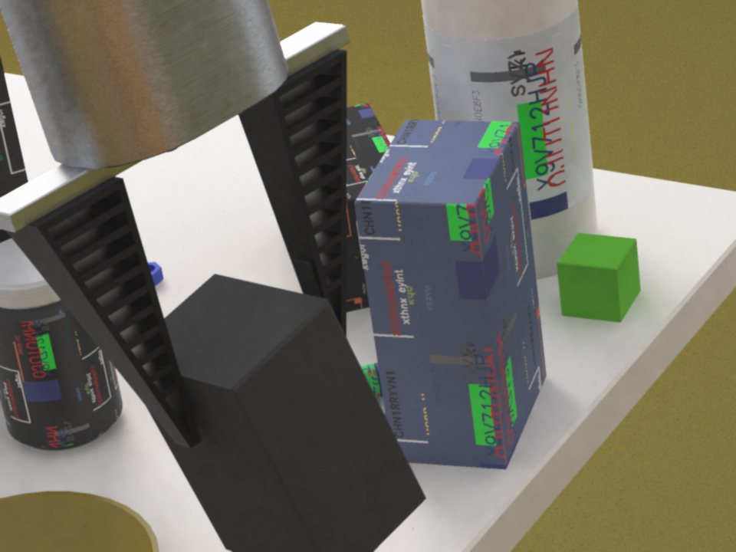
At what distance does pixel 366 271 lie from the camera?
3.944 feet

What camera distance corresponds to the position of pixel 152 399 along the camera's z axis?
70.5 cm

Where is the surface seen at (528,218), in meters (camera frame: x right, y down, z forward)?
(0.084, -0.030, 1.261)

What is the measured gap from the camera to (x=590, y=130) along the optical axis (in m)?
2.990

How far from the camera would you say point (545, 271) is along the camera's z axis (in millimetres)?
1403

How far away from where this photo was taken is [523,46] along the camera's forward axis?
133.2cm

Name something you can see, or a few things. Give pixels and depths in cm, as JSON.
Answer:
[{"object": "box", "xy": [453, 290], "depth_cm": 119.3}, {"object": "block", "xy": [284, 424], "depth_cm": 70.5}]

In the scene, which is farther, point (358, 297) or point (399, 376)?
point (358, 297)

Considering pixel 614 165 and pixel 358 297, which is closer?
pixel 358 297

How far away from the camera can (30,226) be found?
2.175 feet

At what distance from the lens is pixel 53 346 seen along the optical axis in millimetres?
1273

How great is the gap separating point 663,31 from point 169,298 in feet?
6.159

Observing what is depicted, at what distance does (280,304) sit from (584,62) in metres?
2.480

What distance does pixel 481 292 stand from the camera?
1.189 m

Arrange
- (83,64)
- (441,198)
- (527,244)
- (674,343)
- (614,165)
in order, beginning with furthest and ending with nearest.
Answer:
(614,165)
(674,343)
(527,244)
(441,198)
(83,64)

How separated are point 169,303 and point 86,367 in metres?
0.154

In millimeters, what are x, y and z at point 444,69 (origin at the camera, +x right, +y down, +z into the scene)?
(43, -116, 1356)

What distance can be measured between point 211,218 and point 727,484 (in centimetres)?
93.5
